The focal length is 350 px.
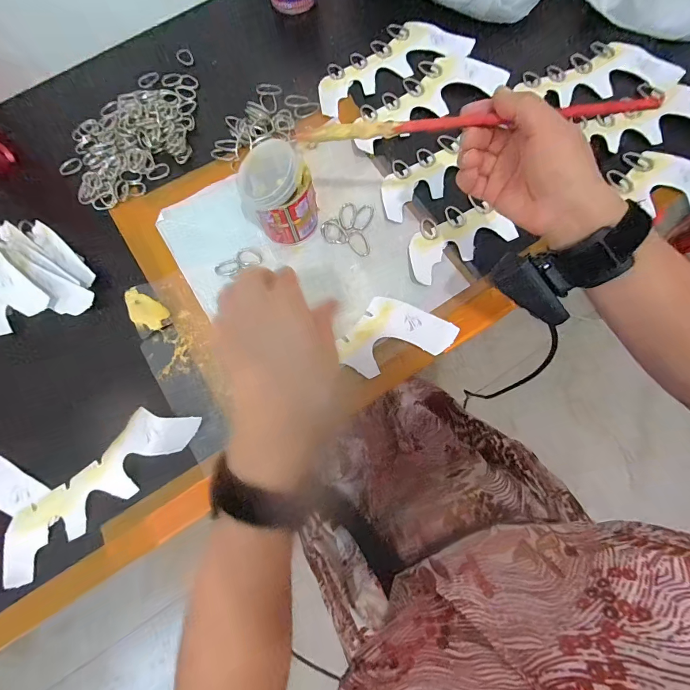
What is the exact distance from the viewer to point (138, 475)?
0.346 m

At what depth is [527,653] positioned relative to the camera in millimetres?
177

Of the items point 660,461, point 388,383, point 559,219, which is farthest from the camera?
point 660,461

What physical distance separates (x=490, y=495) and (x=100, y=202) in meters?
0.553

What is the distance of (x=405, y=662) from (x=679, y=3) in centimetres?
77.6

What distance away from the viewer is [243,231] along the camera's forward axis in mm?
402

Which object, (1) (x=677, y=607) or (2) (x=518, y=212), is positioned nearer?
(1) (x=677, y=607)

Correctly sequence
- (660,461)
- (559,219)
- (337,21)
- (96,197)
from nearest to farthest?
(559,219)
(96,197)
(337,21)
(660,461)

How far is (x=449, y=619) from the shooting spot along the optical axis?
214 mm

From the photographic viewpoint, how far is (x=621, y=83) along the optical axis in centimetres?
45.0

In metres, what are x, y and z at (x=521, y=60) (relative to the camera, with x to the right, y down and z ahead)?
(0.246, -0.396, 0.490)

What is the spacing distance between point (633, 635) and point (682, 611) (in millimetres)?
26

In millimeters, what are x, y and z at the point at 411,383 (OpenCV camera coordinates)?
(115, 66, 606)

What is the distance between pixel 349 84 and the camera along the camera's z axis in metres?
0.456

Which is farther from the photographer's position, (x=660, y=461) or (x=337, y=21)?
(x=660, y=461)

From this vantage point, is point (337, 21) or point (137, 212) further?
point (337, 21)

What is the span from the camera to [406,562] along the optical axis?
35.8 cm

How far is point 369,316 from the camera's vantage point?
0.373m

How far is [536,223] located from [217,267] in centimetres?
31.5

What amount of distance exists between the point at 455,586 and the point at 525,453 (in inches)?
12.24

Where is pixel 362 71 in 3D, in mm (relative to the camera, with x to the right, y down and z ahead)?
(23, -358, 460)

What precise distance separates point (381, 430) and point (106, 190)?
47.4 cm

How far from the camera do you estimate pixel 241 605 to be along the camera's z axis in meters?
0.203
